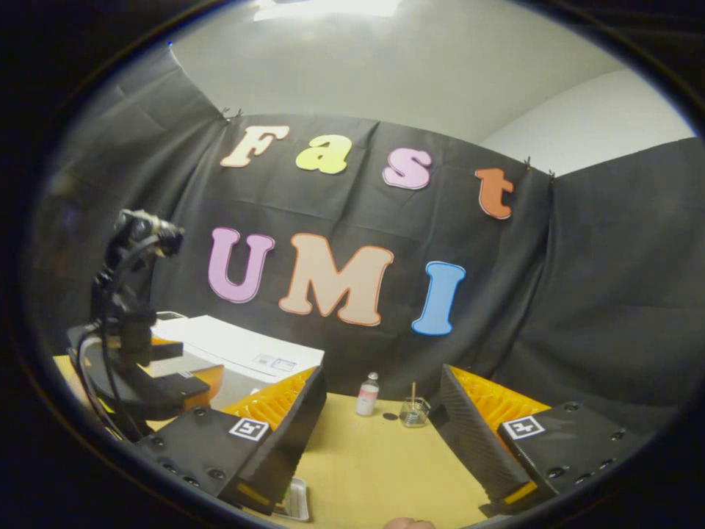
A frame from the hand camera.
what is distance of the surface at (544, 323) to the camera
(in inches) Number only.

23.1

Is it the case that the surface at (526, 282) lies farther from the camera than the surface at (241, 195)?

No.

Estimate how far the surface at (333, 139) lies from the surface at (526, 282) in the physical scene. (in inches) Number only.

41.5

Give me the depth of the surface at (333, 139). (in inches) Number only.

35.5

